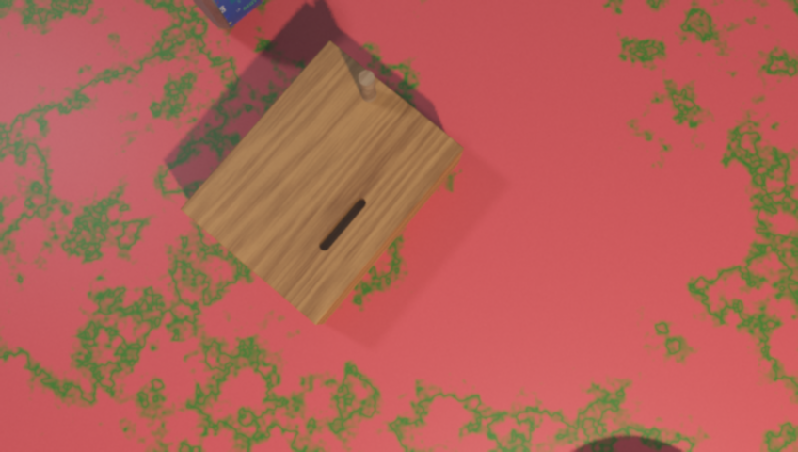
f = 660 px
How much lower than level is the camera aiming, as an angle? 82°.
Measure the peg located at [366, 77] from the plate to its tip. 1.1 inches.
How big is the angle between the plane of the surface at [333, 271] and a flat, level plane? 0°.
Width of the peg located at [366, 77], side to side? 0.3 inches.
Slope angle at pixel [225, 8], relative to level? 80°.
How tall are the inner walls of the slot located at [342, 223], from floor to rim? 0.5 inches.
